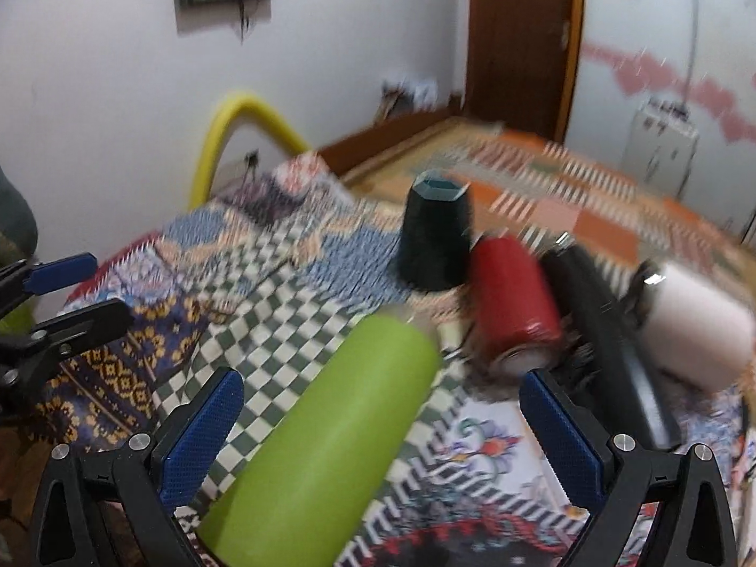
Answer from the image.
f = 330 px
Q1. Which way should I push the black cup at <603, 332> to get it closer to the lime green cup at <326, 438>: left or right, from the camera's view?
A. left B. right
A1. A.

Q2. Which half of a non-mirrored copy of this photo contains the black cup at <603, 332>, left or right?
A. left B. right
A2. B.

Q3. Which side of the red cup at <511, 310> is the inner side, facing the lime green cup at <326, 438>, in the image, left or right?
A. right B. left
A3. B.

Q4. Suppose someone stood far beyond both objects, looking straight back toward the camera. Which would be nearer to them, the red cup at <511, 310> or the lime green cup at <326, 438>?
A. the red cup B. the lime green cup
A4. A.

